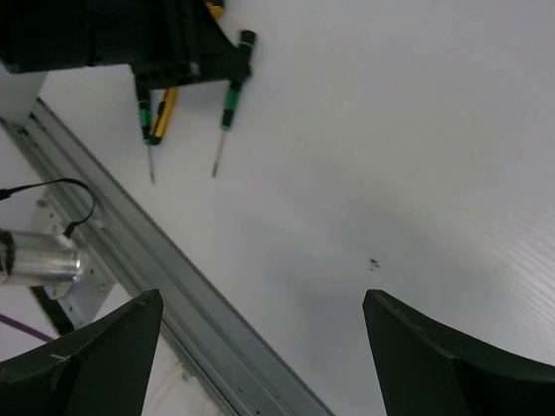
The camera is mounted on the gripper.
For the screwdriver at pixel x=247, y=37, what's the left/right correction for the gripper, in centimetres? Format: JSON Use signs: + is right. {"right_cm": -1.4}
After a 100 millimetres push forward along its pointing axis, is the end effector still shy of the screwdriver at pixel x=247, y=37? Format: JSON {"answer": true}
